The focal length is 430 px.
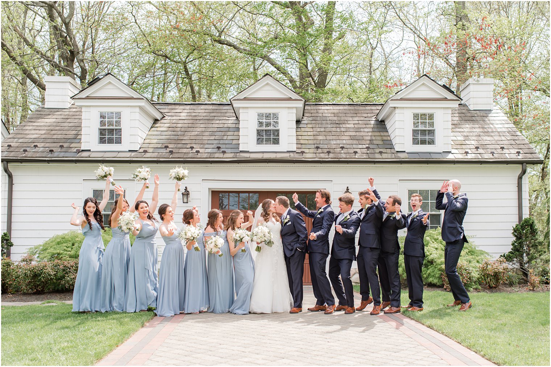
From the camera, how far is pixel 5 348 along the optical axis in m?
5.30

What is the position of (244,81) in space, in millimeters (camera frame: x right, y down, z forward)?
(-1550, -5025, 21359)

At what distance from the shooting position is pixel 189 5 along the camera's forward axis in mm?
21734

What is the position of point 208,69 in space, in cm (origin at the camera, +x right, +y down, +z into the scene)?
(-326, -553, 2097)

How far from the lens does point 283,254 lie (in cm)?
797

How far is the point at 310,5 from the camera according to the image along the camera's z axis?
22031mm

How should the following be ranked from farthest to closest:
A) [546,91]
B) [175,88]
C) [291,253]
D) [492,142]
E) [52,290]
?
[175,88]
[546,91]
[492,142]
[52,290]
[291,253]

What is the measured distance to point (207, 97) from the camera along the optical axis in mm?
23219

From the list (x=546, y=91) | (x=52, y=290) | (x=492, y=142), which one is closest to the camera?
(x=52, y=290)

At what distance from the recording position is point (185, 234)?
730cm

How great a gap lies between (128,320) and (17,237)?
6929 mm

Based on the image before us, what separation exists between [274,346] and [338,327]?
4.56ft

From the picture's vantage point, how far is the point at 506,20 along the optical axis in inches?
740

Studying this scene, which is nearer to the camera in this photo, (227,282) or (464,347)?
(464,347)

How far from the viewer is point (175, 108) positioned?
47.1ft

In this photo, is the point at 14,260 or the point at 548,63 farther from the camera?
the point at 548,63

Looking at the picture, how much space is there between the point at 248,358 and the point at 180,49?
19.0 meters

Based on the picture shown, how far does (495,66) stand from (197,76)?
14.0 m

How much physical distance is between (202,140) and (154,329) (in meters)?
7.16

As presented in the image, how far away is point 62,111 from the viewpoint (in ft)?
45.7

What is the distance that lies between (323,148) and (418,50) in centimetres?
1150

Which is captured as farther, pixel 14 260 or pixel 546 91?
pixel 546 91

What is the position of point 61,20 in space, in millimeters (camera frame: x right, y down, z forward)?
(-9975, -7627, 20141)
